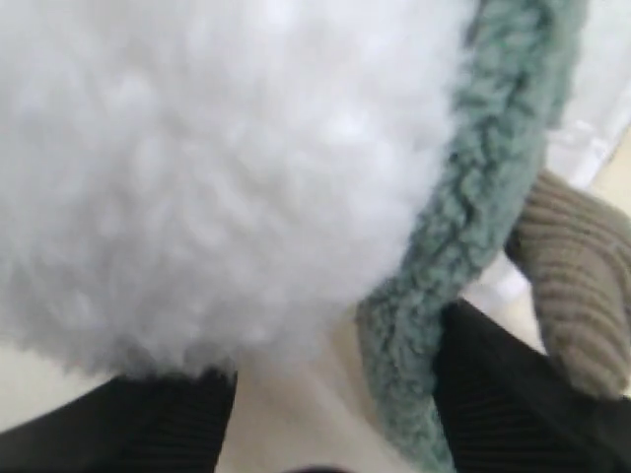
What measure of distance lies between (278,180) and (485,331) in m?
0.05

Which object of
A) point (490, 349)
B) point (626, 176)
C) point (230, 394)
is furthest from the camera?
point (626, 176)

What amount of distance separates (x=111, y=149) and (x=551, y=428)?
0.07 metres

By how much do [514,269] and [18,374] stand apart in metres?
0.18

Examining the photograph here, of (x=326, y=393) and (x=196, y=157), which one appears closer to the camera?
(x=196, y=157)

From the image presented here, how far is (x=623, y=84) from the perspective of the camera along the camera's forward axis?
0.730 ft

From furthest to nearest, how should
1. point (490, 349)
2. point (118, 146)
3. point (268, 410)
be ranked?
point (268, 410)
point (490, 349)
point (118, 146)

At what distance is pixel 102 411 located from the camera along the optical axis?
6.7cm

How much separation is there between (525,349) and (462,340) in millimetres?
11

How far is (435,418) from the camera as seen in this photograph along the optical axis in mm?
119

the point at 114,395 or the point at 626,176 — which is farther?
the point at 626,176

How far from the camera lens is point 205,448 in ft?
0.30

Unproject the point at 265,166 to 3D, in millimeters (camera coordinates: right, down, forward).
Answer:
(-7, -7, 67)

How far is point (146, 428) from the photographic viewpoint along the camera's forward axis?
0.06 meters

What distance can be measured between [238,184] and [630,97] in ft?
0.73

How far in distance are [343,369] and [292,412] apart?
0.02m

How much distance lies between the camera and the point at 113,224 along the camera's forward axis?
0.07 metres

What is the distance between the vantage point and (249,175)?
67mm

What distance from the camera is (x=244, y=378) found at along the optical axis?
0.17 meters

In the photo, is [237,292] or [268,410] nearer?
[237,292]

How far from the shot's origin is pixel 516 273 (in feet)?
0.62

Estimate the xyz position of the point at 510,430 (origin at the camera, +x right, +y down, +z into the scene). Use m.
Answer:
(0.029, 0.031, 0.072)

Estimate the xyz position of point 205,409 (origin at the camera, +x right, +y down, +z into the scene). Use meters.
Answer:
(-0.020, 0.036, 0.091)
